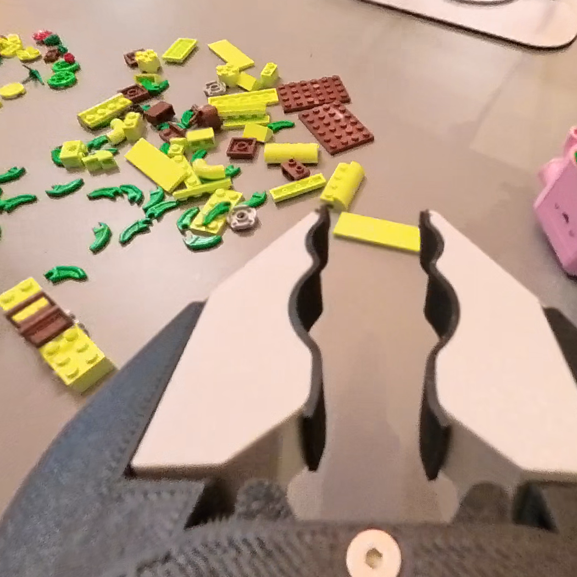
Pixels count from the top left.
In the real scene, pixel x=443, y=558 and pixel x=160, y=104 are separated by 31.9 cm, point to point.
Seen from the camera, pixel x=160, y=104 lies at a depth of 31.1 cm.
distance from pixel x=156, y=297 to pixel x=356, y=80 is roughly 21.7 cm
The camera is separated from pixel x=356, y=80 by 32.0 cm.
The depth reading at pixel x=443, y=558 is 5.0 cm.
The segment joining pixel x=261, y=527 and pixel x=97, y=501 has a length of 2.4 cm.
